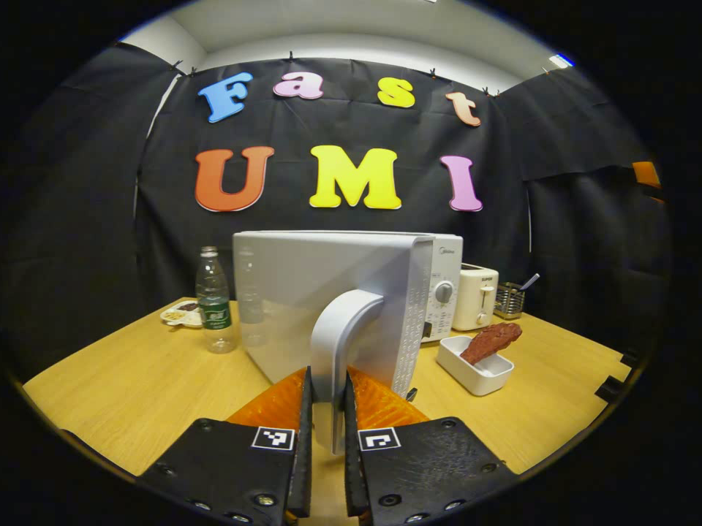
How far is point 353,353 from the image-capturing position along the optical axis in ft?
0.453

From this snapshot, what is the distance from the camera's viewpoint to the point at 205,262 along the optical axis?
334 millimetres

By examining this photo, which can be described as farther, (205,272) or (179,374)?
(205,272)

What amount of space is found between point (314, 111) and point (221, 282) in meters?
0.833

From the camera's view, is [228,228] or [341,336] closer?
[341,336]

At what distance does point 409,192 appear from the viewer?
32.62 inches

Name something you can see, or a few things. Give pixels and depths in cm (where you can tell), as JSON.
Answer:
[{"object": "door handle", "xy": [336, 343], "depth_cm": 10.9}, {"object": "tabletop", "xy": [145, 379]}]

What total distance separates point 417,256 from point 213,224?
0.772m

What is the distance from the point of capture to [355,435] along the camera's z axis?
0.066 m

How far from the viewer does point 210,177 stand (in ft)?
2.198

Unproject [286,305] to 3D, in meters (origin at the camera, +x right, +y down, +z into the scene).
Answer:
(-0.054, 0.040, 0.189)

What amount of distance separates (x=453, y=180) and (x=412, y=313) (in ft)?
2.935

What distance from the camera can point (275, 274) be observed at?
7.89 inches

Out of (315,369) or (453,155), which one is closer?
(315,369)

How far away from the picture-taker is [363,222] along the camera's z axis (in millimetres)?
817

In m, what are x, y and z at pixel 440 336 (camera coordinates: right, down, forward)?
(0.183, 0.167, 0.427)

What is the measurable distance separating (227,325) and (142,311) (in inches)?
22.89

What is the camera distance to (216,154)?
26.23 inches
